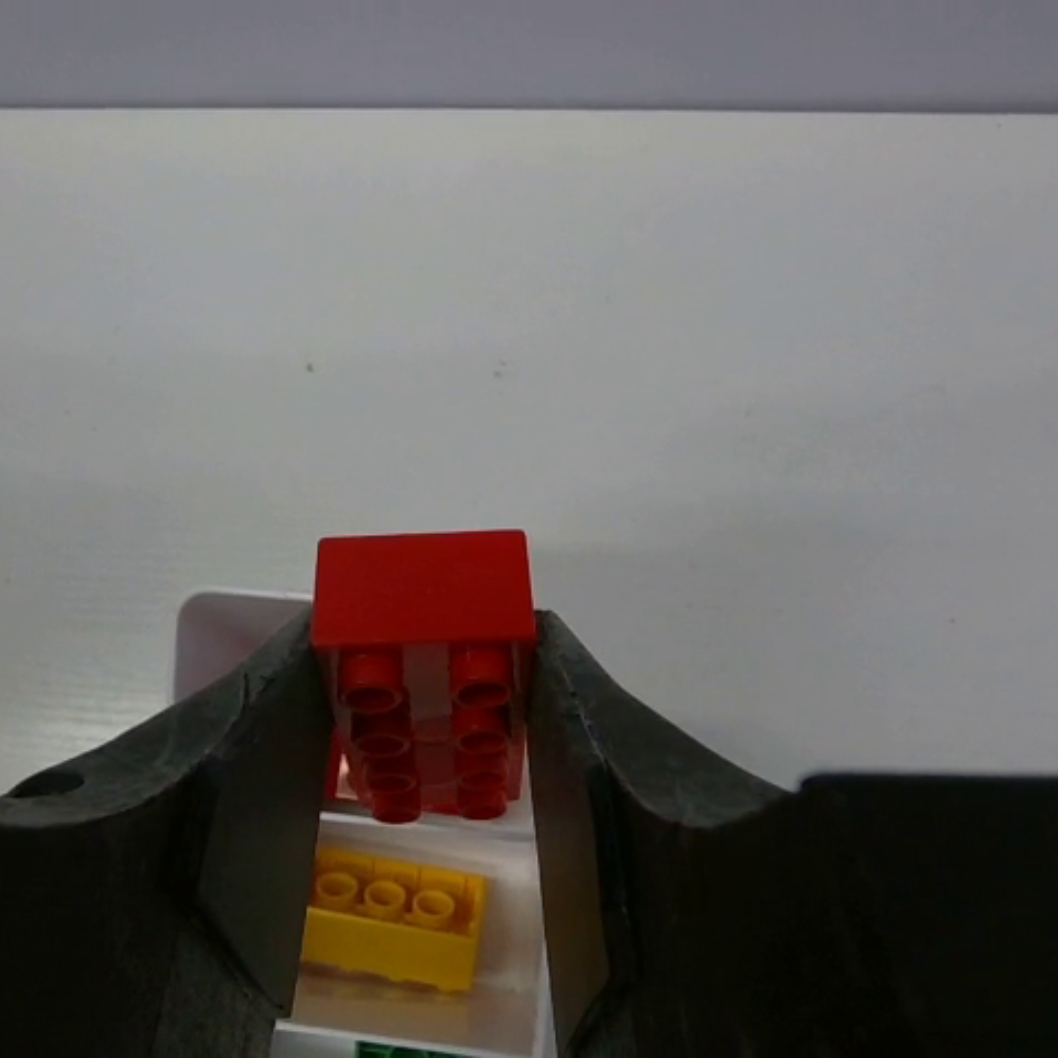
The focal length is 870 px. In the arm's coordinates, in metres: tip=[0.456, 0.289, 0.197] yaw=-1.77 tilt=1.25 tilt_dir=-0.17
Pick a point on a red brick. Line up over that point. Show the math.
Red brick: pixel (426, 585)
Going straight down, the gripper lands at: (429, 631)
Error right in the picture ≈ 0.002 m
Error up in the picture ≈ 0.000 m
Picture right, in the arm's axes = (cos(yaw), sin(yaw)) = (cos(-1.77), sin(-1.77)) = (-0.198, -0.980)
Picture up, in the arm's axes = (-sin(yaw), cos(yaw)) = (0.980, -0.198)
Move = error right × picture right + error up × picture up = 0.002 × (-0.198, -0.980) + 0.000 × (0.980, -0.198) = (0.000, -0.002) m
New position = tip + move = (0.456, 0.289) + (0.000, -0.002) = (0.456, 0.287) m
Distance to move = √(0.000² + (-0.002)²) = 0.002 m
Already lined up (within 0.02 m)? 0.002 < 0.02, so yes
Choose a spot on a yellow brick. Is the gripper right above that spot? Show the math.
Yellow brick: pixel (391, 918)
Going straight down, the gripper lands at: (429, 631)
Error right in the picture ≈ -0.028 m
Error up in the picture ≈ -0.055 m
Picture right, in the arm's axes = (cos(yaw), sin(yaw)) = (cos(-1.77), sin(-1.77)) = (-0.198, -0.980)
Picture up, in the arm's axes = (-sin(yaw), cos(yaw)) = (0.980, -0.198)
Move = error right × picture right + error up × picture up = -0.028 × (-0.198, -0.980) + (-0.055) × (0.980, -0.198) = (-0.048, 0.038) m
New position = tip + move = (0.456, 0.289) + (-0.048, 0.038) = (0.408, 0.327) m
Distance to move = √((-0.048)² + 0.038²) = 0.061 m
Lined up (within 0.02 m)? 0.061 ≥ 0.02, so no
